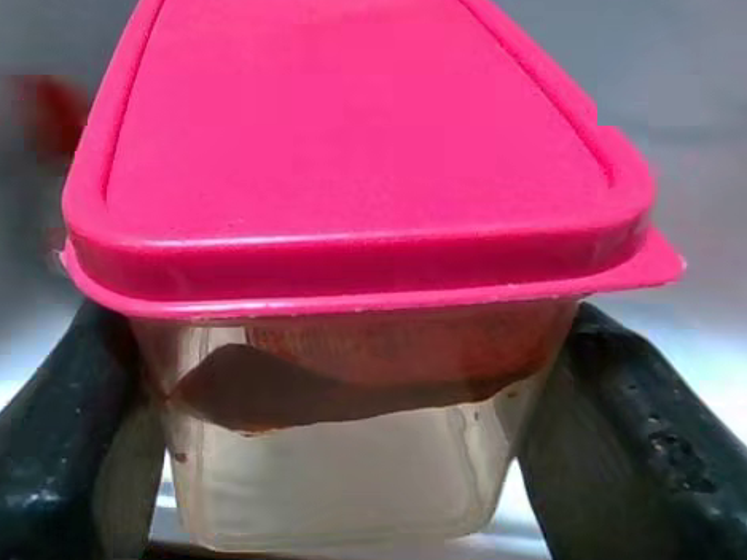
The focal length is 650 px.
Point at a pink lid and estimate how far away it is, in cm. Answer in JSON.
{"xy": [325, 140], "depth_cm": 7.9}
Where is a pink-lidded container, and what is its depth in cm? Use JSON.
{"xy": [349, 204], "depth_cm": 6.6}
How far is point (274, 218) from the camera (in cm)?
6.5
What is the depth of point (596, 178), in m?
0.069
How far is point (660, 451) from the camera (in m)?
0.062
